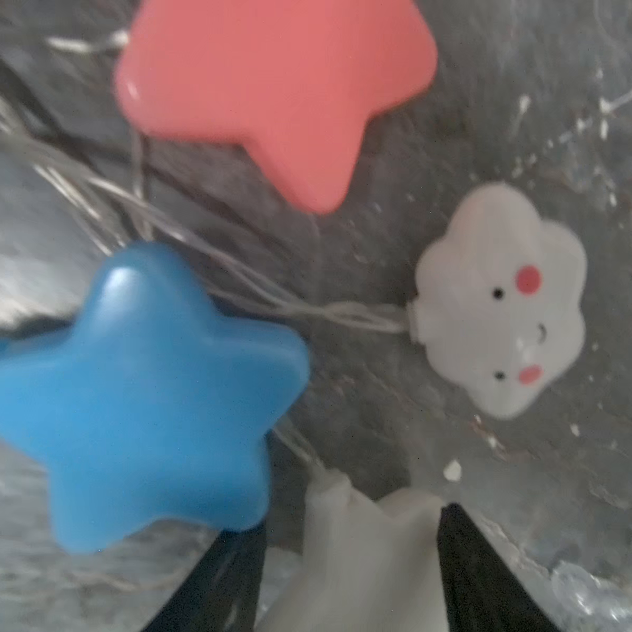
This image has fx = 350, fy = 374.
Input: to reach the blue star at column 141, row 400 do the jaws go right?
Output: no
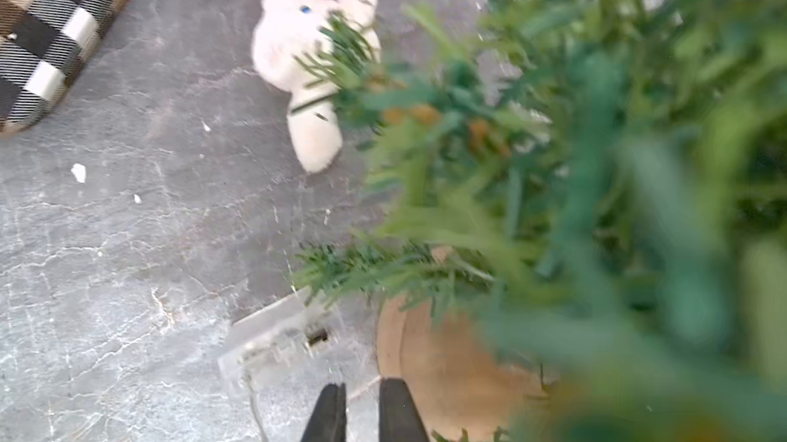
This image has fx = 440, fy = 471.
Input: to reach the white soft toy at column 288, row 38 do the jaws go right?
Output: no
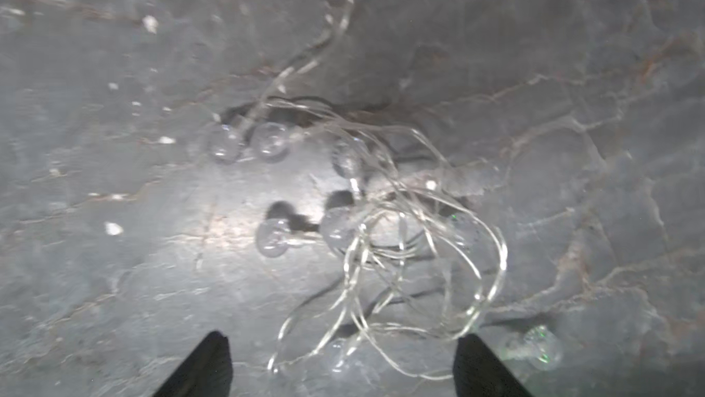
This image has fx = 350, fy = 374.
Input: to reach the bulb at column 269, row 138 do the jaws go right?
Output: no
